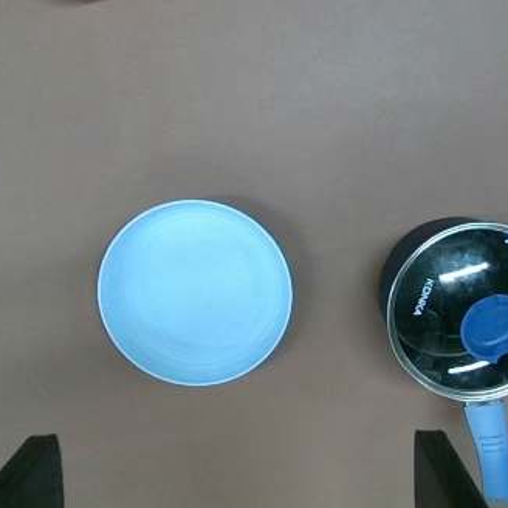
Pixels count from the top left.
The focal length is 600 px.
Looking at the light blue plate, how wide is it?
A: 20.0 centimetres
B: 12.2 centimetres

A

